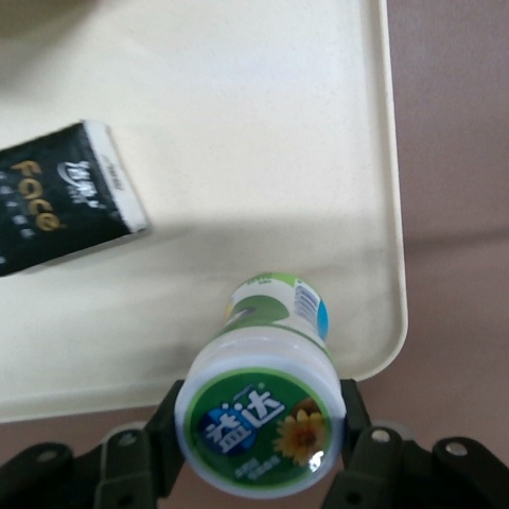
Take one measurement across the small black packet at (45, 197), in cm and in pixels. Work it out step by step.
Real size ≈ 5.2 cm
Edge pixels: (26, 141), (65, 256)
Apparent size = √((65 - 26)² + (256 - 141)²) = 121 px
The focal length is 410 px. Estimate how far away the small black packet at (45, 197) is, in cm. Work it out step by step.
Distance from the camera = focal length × real size / apparent size = 410 × 5.2 / 121 = 17.6 cm
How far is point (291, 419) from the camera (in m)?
0.125
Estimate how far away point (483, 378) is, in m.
0.240
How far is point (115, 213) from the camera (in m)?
0.184
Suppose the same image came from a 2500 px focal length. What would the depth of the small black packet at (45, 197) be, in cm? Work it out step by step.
Distance from the camera = focal length × real size / apparent size = 2500 × 5.2 / 121 = 107.4 cm
